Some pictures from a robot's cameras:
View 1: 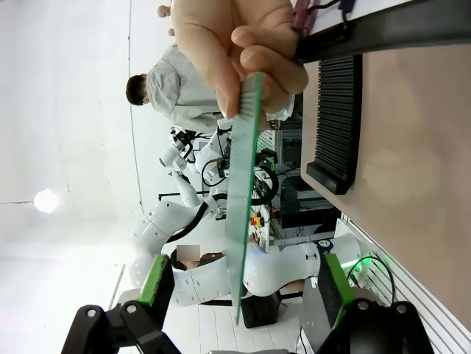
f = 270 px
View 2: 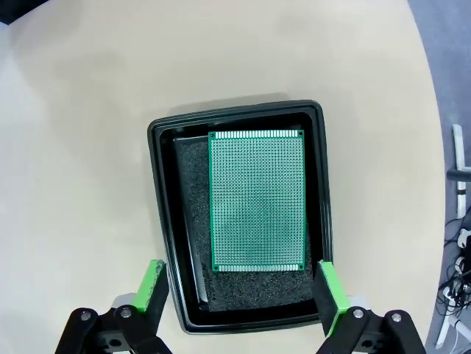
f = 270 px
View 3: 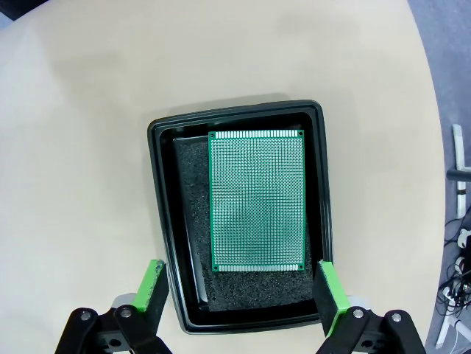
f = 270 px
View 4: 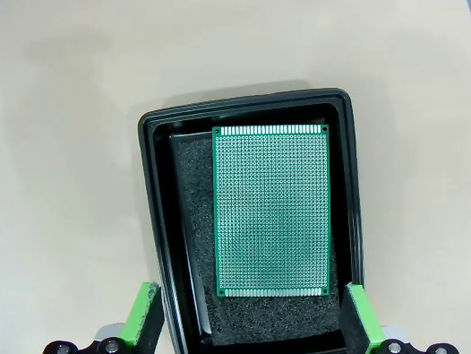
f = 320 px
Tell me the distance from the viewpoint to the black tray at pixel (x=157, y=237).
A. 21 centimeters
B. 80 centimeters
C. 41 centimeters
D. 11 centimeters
A
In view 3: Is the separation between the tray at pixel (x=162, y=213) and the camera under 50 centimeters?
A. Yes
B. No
A
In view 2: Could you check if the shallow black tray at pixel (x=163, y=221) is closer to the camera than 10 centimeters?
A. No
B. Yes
A
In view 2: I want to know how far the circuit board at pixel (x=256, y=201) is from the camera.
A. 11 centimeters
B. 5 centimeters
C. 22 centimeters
C
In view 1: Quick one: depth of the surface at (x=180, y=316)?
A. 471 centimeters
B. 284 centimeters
B
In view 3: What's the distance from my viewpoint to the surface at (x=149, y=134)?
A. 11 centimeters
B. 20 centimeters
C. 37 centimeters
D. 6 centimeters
B
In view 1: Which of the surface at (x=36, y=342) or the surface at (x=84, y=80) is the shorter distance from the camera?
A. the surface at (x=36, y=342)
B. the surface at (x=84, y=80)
A
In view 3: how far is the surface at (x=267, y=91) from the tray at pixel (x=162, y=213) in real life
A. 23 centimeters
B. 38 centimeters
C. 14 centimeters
C
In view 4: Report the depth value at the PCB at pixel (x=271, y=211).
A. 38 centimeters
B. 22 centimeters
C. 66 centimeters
B
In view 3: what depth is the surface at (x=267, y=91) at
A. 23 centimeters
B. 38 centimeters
A
